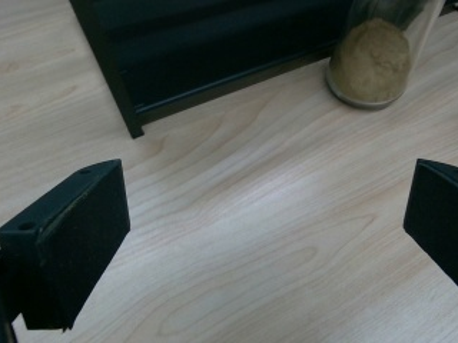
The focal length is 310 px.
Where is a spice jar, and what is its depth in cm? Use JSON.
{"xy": [377, 50], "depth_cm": 20.7}
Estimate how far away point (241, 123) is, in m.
0.23
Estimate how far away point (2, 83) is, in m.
0.26
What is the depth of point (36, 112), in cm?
23.8
